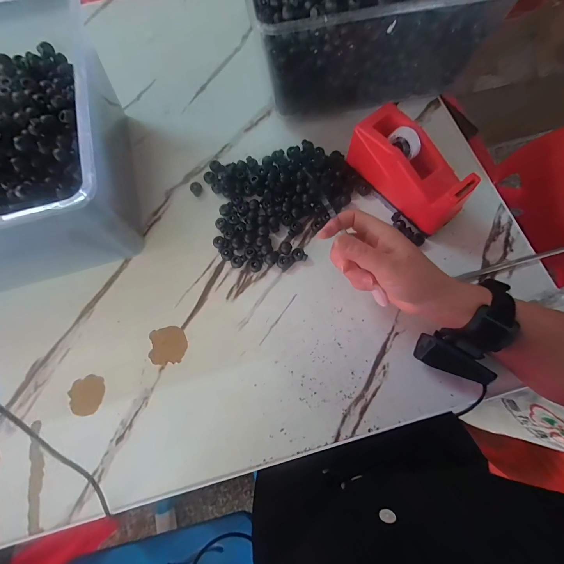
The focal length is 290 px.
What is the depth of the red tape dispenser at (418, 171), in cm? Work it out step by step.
Edges: (356, 124), (459, 212)
True span ~ 16.2 cm
Apparent span = sqrt((459 - 356)**2 + (212 - 124)**2) = 135 px
Distance = focal length * true span / apparent span = 290 * 16.2 / 135 = 34.8 cm
